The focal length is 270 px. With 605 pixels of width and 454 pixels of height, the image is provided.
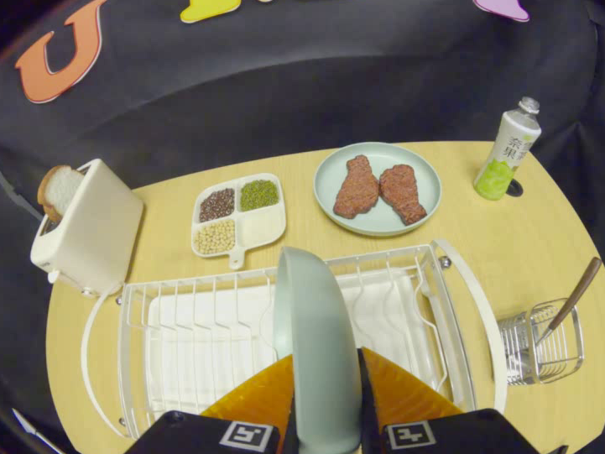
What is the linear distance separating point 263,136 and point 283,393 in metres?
0.596

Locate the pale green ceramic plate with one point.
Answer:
[317, 357]

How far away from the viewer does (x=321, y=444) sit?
0.062 metres

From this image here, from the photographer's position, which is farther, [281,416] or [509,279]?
[509,279]

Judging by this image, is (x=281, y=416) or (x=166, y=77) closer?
(x=281, y=416)

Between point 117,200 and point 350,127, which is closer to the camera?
point 117,200

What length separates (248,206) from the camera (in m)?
0.446

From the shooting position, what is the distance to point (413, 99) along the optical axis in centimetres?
52.1

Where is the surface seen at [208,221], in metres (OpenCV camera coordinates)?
(-0.157, -0.012, 0.432)

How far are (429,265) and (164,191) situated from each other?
53.9cm

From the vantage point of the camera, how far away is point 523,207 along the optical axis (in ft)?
1.194

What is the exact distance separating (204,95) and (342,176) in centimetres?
35.3

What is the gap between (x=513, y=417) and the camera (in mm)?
170

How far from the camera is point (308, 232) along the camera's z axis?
0.409m

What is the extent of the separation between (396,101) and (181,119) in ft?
1.573

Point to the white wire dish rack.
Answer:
(191, 332)

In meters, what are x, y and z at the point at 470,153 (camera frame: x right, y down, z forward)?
(0.346, -0.188, 0.471)

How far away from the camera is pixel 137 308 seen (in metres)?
0.363

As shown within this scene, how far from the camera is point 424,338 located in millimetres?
273
